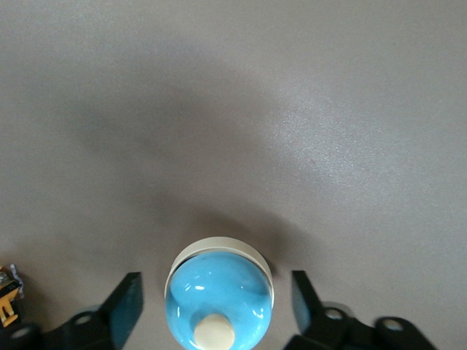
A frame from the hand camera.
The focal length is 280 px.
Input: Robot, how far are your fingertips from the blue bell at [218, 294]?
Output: approx 28 mm
